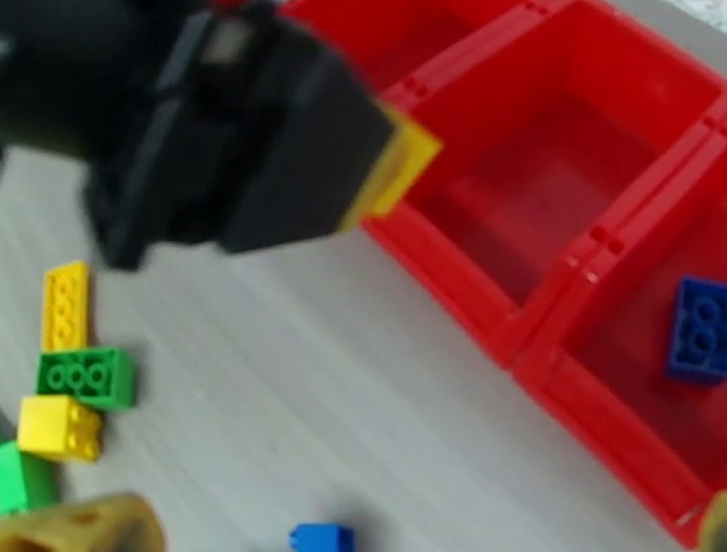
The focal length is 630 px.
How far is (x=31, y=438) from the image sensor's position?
12.00 inches

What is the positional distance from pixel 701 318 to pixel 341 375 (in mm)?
187

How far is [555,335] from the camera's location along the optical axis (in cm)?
24.9

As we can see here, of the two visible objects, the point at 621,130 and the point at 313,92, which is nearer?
the point at 313,92

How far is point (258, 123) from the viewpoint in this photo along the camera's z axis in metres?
0.145

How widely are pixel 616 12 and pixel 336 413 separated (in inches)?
10.31

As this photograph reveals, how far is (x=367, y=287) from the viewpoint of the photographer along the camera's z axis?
0.341 metres

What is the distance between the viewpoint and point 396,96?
0.295 m

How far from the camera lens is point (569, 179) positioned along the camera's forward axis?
0.344 m

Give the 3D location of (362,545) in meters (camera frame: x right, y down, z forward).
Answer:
(-0.004, 0.130, 0.279)

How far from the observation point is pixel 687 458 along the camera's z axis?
0.854 ft

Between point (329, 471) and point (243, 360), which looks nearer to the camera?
point (329, 471)

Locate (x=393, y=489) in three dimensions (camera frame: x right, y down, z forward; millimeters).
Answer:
(12, 104, 289)

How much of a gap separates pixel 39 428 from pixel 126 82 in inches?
10.27

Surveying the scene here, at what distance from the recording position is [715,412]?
0.266 m

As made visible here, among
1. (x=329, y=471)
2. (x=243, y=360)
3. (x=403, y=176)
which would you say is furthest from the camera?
(x=243, y=360)

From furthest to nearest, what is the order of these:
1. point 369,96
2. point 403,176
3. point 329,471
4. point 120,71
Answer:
point 329,471 > point 403,176 > point 369,96 > point 120,71

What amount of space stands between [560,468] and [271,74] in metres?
0.227

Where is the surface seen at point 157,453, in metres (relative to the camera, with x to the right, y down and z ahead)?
(-0.117, 0.099, 0.321)

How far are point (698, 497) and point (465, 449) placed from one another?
4.53 inches

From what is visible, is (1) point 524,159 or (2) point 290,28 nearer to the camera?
(2) point 290,28

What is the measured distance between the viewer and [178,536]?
29.7 centimetres

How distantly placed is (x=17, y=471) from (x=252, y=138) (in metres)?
0.274
